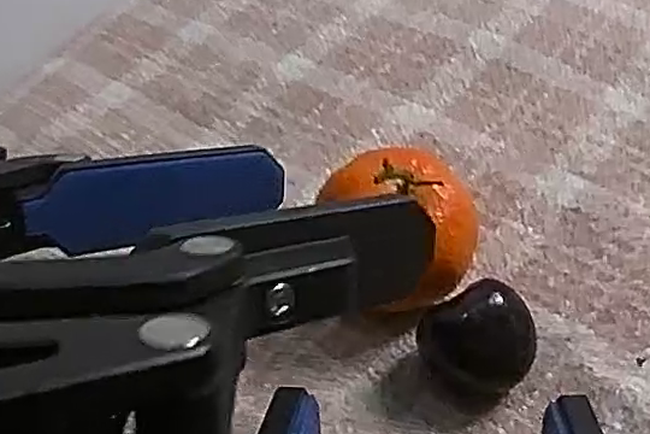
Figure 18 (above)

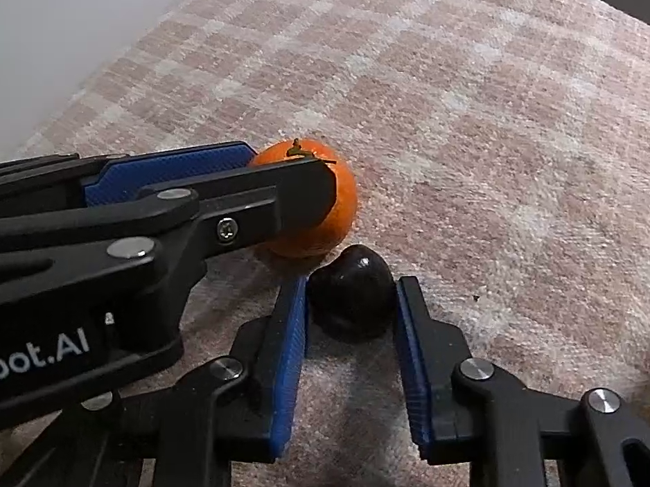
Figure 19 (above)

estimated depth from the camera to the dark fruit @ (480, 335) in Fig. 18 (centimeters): 15.0
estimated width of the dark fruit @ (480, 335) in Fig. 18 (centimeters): 2.5
